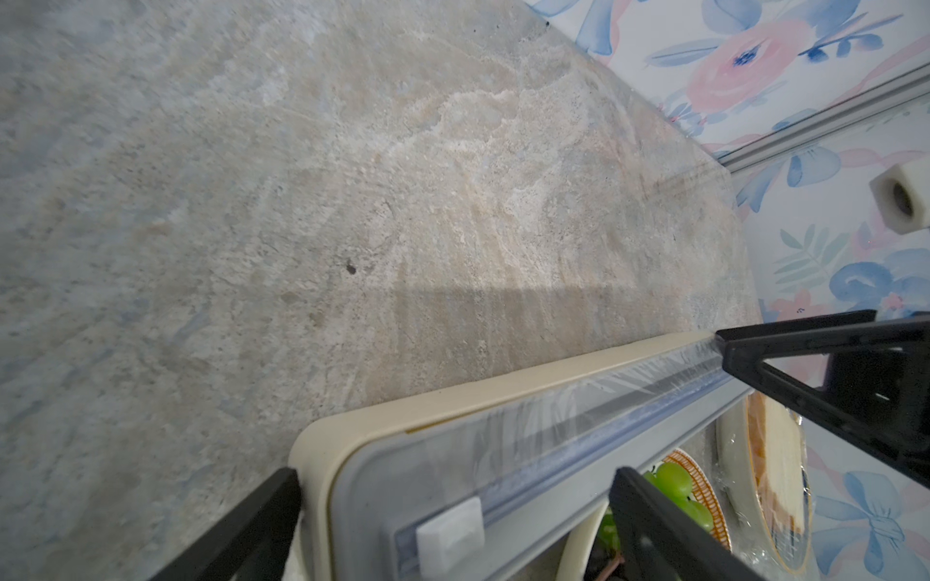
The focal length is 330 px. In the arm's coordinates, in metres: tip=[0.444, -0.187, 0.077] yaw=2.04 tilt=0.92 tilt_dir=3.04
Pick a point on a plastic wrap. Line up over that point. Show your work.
Plastic wrap: at (760, 475)
Where the gripper would land: (380, 450)
Offset right in the picture ≈ 0.371 m
Offset up in the picture ≈ -0.051 m
Picture right, in the arm's axes = (cos(yaw), sin(yaw)) = (cos(2.04), sin(2.04)) = (-0.452, 0.892)
Picture up, in the arm's axes = (-sin(yaw), cos(yaw)) = (-0.892, -0.452)
Move = offset right × picture right + offset up × picture up = 0.371 × (-0.452, 0.892) + (-0.051) × (-0.892, -0.452) = (-0.122, 0.354) m
Goal = tip + move = (0.444, -0.187) + (-0.122, 0.354) = (0.322, 0.167) m
Distance to move = √((-0.122)² + 0.354²) = 0.374 m
Lined up to begin with (within 0.02 m)? 0.374 ≥ 0.02, so no
